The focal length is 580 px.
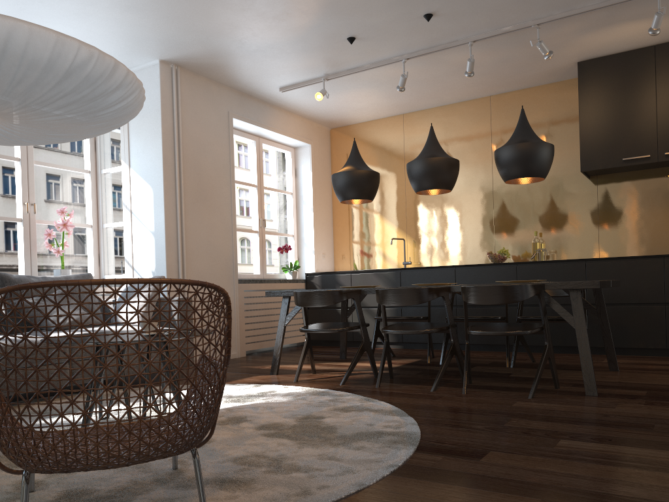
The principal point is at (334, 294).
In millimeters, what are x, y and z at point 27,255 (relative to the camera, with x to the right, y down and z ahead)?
(-2712, -346, 5098)

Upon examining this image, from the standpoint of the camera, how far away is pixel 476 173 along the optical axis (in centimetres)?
657

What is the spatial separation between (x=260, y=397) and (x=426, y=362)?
6.57 ft

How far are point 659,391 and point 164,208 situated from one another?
4126mm

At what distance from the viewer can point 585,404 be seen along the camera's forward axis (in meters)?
3.16

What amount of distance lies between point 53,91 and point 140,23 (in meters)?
2.60

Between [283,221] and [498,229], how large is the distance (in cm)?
4818

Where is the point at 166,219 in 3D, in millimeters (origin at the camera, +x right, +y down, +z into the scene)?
(-1521, -679, 5225)

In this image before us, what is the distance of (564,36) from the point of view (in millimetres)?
4979

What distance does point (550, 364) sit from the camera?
3610mm

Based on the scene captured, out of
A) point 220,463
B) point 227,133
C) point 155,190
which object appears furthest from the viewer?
point 227,133

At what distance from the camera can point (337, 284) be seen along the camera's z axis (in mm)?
6772

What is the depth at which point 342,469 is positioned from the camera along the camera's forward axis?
2131mm

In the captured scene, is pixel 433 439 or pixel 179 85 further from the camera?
pixel 179 85

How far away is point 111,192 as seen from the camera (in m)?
30.3

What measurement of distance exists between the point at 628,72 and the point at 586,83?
14.1 inches

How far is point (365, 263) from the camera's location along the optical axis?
24.2 feet

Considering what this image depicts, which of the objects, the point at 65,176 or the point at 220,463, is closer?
the point at 220,463

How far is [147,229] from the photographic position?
210 inches

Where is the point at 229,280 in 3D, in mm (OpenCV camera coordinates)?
(-1073, -140, 5914)

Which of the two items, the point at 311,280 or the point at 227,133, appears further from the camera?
the point at 311,280

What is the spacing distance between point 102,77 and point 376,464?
1.88m

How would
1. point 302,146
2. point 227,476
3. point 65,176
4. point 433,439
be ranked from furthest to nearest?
point 65,176 > point 302,146 > point 433,439 > point 227,476
